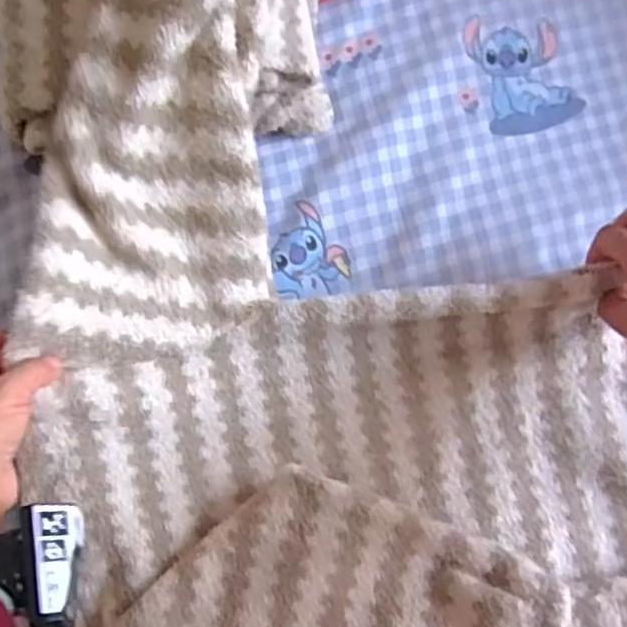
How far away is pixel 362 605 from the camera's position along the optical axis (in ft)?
1.534

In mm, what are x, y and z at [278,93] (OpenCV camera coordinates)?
(-28, -164, 609)

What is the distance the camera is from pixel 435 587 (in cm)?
48.1

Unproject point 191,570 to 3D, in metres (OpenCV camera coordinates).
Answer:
(-0.085, 0.180, 0.476)

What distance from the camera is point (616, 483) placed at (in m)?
0.525

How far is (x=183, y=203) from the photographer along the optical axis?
543mm

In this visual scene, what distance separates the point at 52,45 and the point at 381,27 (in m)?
0.276

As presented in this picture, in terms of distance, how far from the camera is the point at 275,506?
0.478 metres

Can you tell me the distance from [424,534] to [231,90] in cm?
33.4

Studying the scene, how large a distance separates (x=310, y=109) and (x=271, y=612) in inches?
15.47

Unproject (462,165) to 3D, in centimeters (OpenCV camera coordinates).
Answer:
(12.2, -11.4, 63.1)

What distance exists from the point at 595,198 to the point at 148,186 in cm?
36.4

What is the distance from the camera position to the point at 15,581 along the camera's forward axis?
1.161 feet

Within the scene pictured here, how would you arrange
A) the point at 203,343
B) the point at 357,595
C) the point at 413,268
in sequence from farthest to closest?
the point at 413,268
the point at 203,343
the point at 357,595

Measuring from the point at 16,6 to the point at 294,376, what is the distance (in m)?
0.339

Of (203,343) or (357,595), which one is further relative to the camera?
(203,343)

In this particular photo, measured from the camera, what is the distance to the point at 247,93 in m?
0.553

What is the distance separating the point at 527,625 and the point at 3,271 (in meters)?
0.468

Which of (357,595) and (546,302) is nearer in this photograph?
(357,595)

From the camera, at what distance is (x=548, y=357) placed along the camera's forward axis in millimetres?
550

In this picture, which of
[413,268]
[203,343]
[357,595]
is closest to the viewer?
[357,595]

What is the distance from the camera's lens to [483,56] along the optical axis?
675mm
